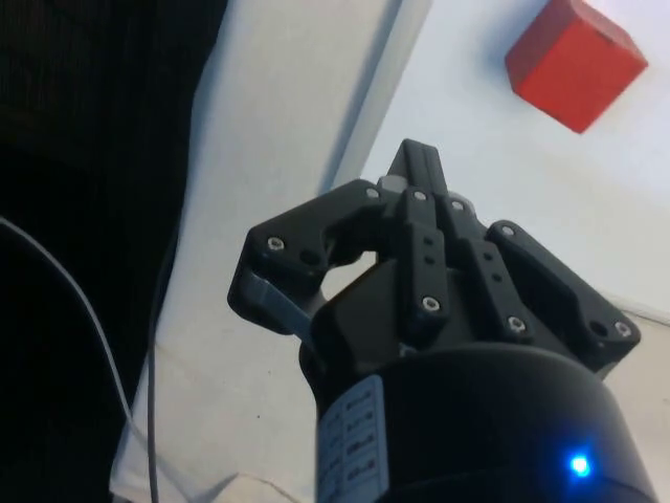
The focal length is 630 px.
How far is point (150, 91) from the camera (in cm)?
124.4
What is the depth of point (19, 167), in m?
1.369
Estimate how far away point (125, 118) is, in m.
1.284
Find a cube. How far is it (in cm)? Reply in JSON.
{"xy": [575, 62], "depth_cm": 33.4}
